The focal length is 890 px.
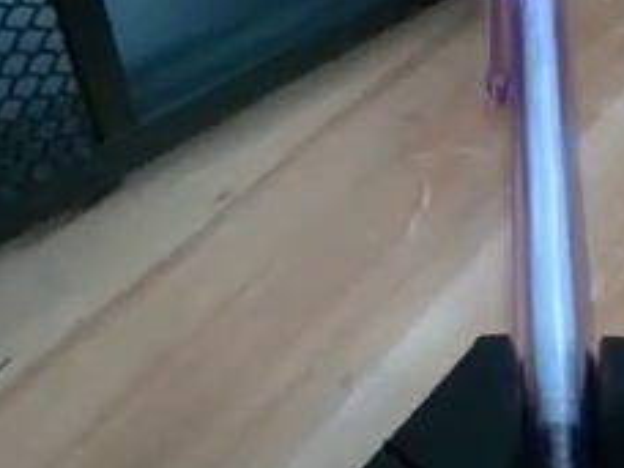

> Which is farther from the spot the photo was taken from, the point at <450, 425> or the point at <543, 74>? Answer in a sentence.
Out of the point at <450, 425> and the point at <543, 74>, the one further from the camera is the point at <543, 74>.
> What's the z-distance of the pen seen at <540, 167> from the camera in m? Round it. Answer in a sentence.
The camera sees the pen seen at <540, 167> at a depth of 0.12 metres.
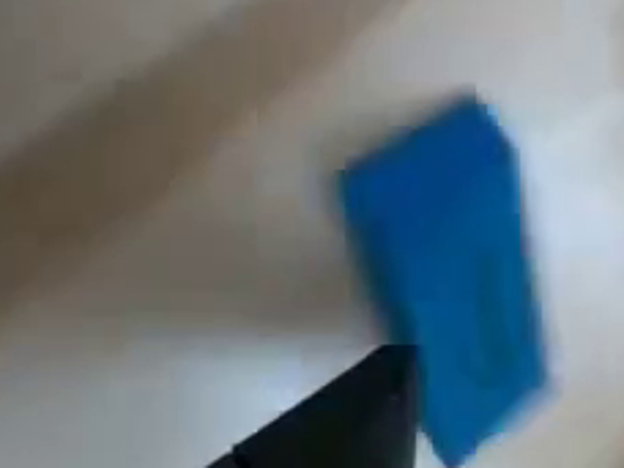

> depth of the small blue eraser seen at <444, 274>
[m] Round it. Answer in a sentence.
The distance between the camera and the small blue eraser seen at <444, 274> comes out to 0.11 metres.
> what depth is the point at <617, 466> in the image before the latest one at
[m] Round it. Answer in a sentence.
The camera is separated from the point at <617, 466> in the image before the latest one by 0.09 metres.
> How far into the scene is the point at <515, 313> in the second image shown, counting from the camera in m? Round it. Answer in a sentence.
Seen from the camera, the point at <515, 313> in the second image shown lies at a depth of 0.12 metres.
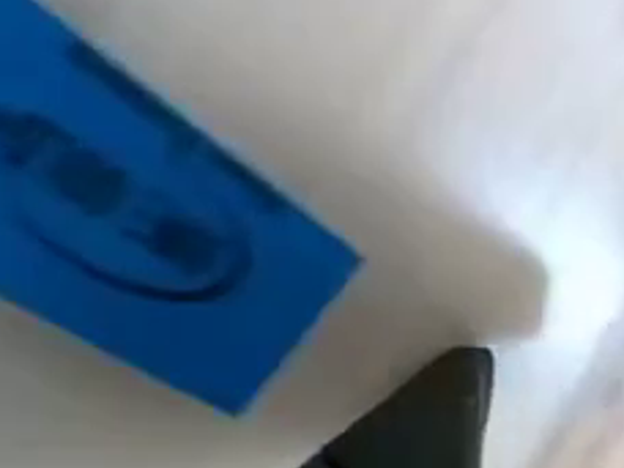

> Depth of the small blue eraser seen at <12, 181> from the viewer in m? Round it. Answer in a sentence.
The small blue eraser seen at <12, 181> is at a depth of 0.07 metres.
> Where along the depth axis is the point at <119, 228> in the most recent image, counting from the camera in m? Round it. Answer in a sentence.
Looking through the camera, the point at <119, 228> in the most recent image is about 0.07 metres away.
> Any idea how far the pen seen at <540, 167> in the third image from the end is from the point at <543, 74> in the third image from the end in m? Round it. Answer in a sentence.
The distance from the pen seen at <540, 167> in the third image from the end to the point at <543, 74> in the third image from the end is 0.02 metres.
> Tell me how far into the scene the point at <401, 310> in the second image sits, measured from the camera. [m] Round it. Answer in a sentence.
The point at <401, 310> in the second image has a depth from the camera of 0.11 metres.
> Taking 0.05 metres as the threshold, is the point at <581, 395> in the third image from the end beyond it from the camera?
Yes
